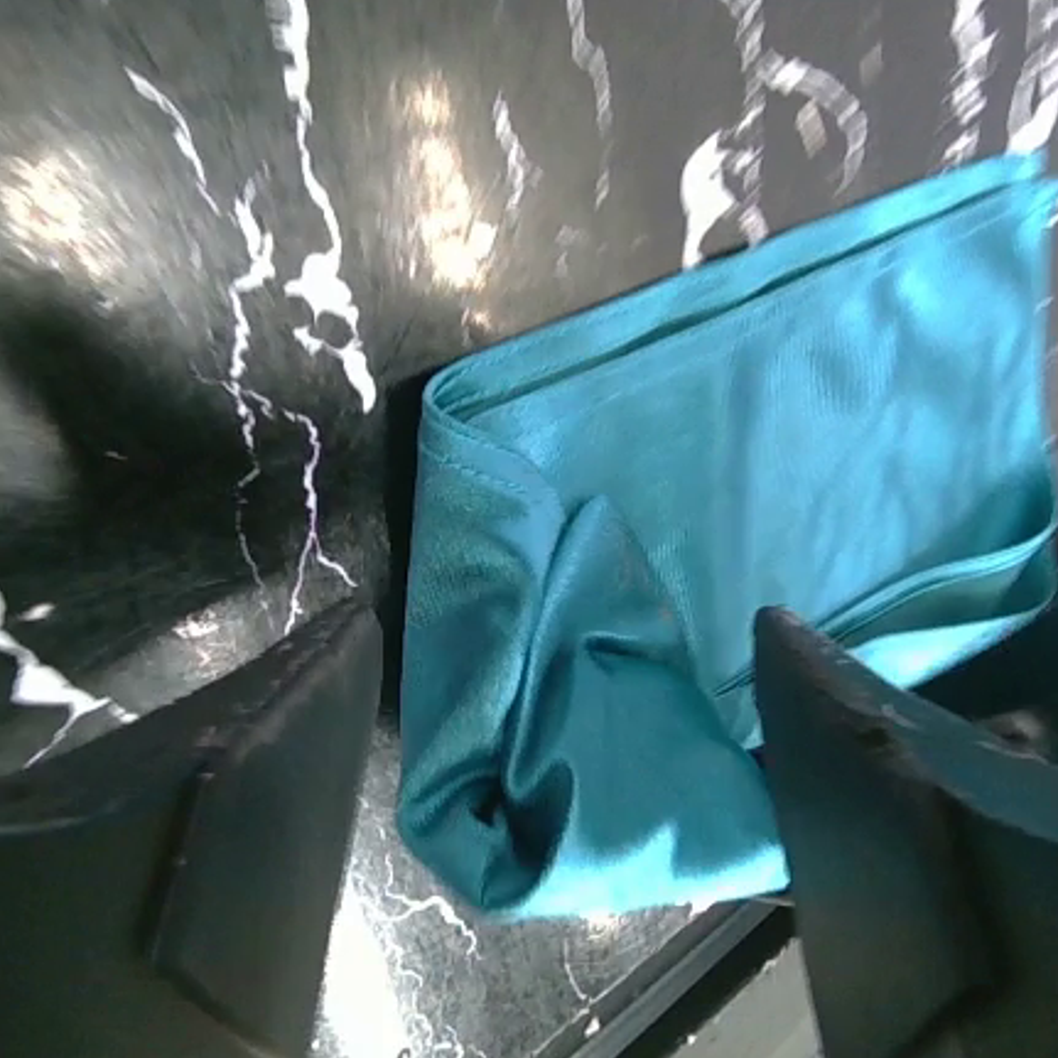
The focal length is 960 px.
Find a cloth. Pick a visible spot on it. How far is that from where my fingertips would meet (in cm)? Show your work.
Where the fingertips would meet: pixel (570, 626), depth ≈ 14.9 cm
Cloth: pixel (801, 425), depth ≈ 23.6 cm
Forward = object depth - fingertip depth = 23.6 - 14.9 = 8.7 cm
Right of the fingertips ≈ 5.6 cm
Down from the fingertips ≈ -3.8 cm
Total distance = sqrt(forward^2 + right^2 + down^2) = sqrt(8.7^2 + 5.6^2 + (-3.8)^2) = 11.0 cm
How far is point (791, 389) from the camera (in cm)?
23.1
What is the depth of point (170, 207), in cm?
13.4
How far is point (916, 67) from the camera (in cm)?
23.2
